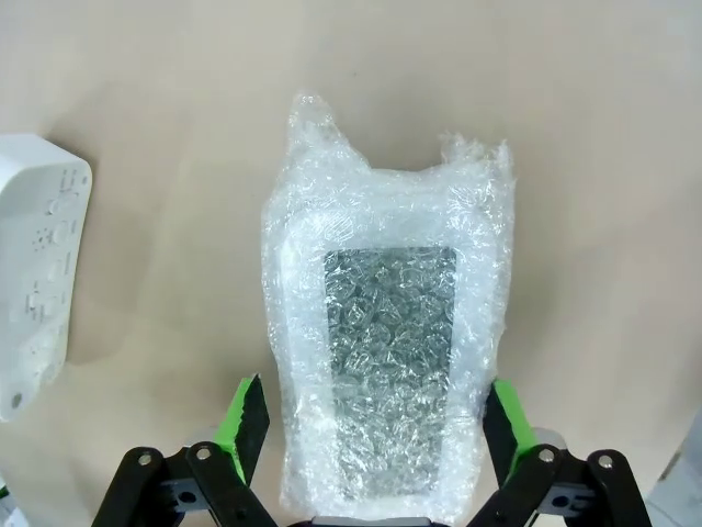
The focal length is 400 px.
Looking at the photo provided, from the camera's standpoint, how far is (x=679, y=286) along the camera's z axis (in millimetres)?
171

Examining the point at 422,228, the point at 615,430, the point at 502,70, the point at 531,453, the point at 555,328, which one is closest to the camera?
the point at 531,453

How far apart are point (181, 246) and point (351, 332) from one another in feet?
0.317

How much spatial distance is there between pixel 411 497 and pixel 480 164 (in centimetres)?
13.4

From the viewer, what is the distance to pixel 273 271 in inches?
4.93

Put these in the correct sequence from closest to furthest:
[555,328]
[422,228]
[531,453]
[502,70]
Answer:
1. [531,453]
2. [422,228]
3. [502,70]
4. [555,328]

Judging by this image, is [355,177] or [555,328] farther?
[555,328]

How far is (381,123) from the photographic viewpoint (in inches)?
6.10

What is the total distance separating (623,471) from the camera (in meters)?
0.076

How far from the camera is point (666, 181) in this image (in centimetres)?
15.5

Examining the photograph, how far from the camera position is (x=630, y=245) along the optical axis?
0.166m

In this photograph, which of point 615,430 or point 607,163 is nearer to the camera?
point 607,163

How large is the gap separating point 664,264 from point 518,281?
0.304 ft

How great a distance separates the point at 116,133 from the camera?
0.157 metres

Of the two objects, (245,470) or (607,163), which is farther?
(607,163)

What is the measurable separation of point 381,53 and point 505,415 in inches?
5.63

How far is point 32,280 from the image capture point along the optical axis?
138 mm

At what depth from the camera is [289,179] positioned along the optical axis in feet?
0.385

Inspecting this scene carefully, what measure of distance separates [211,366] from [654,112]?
261 mm

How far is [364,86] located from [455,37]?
0.045 m

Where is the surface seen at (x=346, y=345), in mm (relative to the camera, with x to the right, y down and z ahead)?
(-2, 23, 128)

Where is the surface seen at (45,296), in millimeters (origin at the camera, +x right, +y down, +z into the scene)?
(-149, 11, 153)

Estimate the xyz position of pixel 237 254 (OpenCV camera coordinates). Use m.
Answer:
(-0.051, -0.009, 0.173)
